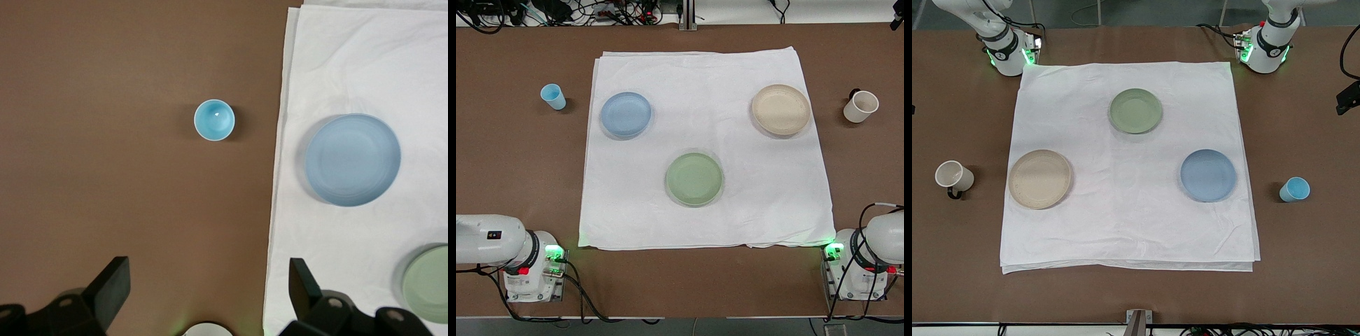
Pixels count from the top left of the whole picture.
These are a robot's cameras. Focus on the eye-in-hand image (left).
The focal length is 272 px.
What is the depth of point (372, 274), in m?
0.63
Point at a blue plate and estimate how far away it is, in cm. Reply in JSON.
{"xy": [352, 159], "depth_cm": 58.0}
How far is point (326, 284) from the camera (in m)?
0.64
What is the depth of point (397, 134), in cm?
57.1
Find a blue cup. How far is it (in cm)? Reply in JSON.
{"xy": [214, 120], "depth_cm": 57.8}
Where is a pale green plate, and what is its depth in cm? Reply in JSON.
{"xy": [427, 284], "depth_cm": 62.6}
